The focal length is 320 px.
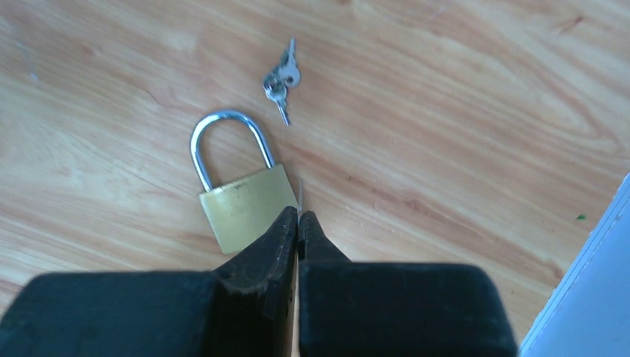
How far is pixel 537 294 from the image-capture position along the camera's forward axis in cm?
26.8

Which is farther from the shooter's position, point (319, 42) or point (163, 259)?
point (163, 259)

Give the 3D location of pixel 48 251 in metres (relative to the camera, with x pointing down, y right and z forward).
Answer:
(0.059, -0.206, 0.247)

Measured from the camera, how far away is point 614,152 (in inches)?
9.77

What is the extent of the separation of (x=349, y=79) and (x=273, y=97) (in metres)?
0.056

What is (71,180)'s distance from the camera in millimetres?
237

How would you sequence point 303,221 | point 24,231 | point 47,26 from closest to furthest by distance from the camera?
point 303,221 < point 47,26 < point 24,231

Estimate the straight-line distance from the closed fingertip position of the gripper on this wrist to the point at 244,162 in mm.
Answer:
104

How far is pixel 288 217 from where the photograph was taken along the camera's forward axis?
0.128m

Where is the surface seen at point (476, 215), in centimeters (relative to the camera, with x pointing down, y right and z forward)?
(3.1, 13.2, 25.4)

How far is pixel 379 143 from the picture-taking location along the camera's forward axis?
0.790ft

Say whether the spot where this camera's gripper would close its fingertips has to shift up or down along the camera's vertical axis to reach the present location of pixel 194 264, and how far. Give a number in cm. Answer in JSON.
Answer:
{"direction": "down", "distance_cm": 5.2}

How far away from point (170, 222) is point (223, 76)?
0.117 meters

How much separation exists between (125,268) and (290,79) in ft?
0.643

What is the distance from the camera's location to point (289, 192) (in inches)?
9.15

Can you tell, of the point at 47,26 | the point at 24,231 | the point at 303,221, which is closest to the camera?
the point at 303,221

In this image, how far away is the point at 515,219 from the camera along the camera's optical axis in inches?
10.06

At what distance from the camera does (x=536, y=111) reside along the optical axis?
240mm

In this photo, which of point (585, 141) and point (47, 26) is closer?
point (47, 26)

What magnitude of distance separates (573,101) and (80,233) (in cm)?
39.1

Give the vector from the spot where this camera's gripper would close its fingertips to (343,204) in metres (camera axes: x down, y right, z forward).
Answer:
(0.003, 0.031, 0.099)

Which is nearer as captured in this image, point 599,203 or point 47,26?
point 47,26

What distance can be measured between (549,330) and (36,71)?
463mm

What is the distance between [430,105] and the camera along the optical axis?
0.237 metres

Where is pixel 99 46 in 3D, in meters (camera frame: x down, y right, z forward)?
(-0.091, -0.149, 0.221)

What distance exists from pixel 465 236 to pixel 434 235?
2.5 centimetres

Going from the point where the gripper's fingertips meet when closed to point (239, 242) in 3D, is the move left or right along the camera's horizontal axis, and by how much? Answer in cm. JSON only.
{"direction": "left", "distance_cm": 4.7}
